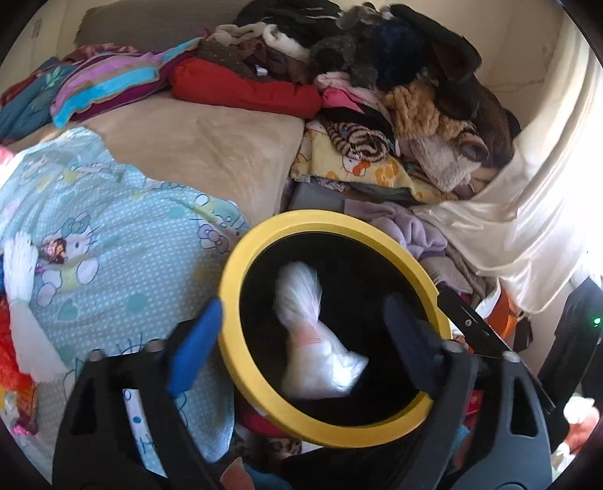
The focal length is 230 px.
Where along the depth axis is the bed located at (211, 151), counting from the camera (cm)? Approx. 38.7 centimeters
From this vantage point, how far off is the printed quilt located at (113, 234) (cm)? Approx. 19.2 centimeters
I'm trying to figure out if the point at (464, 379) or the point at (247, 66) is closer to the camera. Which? The point at (464, 379)
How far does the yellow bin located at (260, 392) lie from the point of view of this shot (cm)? Approx. 13.3 centimeters
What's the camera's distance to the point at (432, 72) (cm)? Approx. 52.5 centimeters
